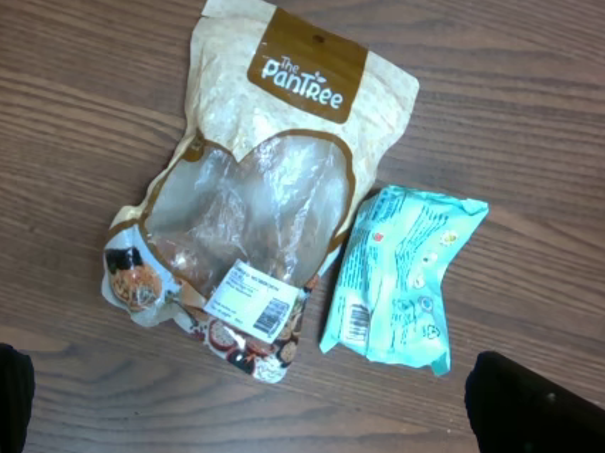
Suppose the teal packet at <416, 226> stays put and the beige snack pouch gets nudged away from it. Seen from the camera, does the beige snack pouch slide right or left?
a: right
b: left
b
To shift the view from the beige snack pouch toward the teal packet at <416, 226>, should the camera pan right or left?
a: left
b: right
b
